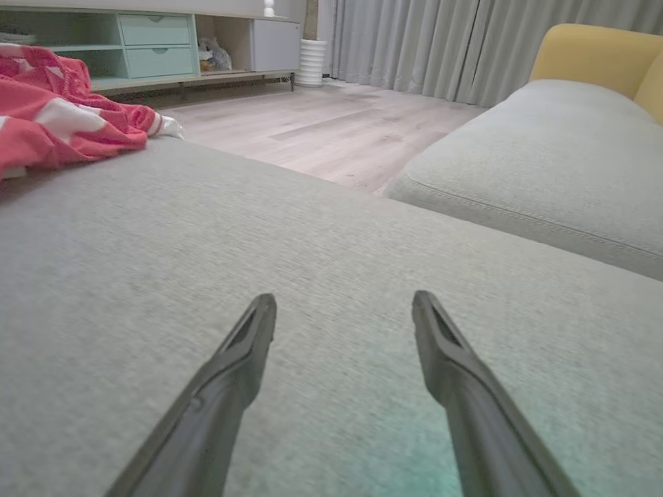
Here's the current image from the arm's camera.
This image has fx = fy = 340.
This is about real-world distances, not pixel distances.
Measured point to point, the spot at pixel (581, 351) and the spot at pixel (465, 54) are 140.0 in apart.
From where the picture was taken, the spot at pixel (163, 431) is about 2.5 in away.
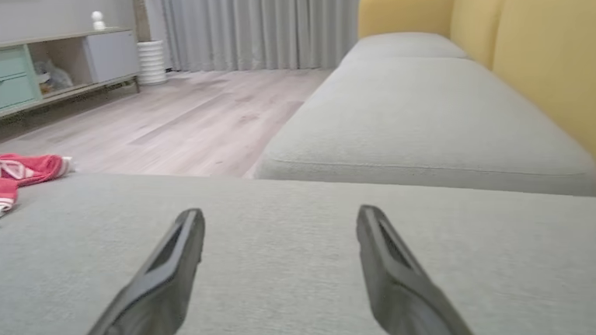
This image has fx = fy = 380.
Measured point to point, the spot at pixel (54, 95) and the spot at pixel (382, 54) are 77.2 in apart.
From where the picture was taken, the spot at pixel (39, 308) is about 10.6 in away.
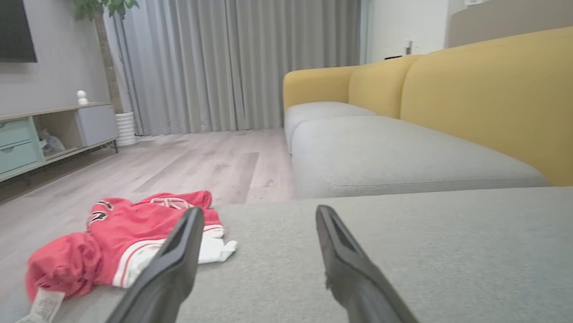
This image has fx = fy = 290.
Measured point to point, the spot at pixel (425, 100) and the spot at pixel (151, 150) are 95.6 in apart.
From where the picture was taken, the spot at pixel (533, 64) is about 33.6 in away.
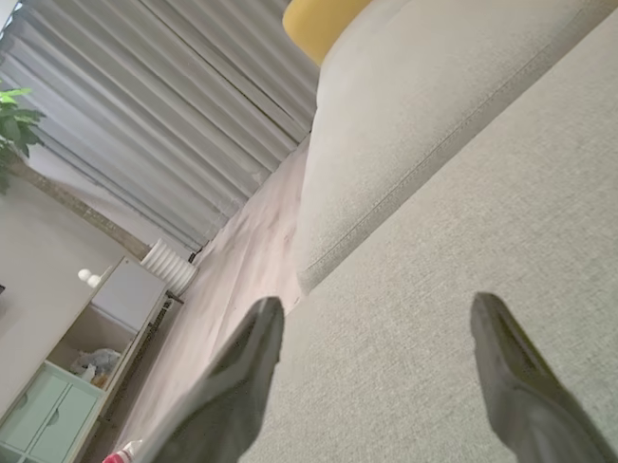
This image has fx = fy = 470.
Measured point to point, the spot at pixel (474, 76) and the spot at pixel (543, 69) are 3.6 in apart.
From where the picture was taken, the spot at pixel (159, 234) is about 163.0 in away.
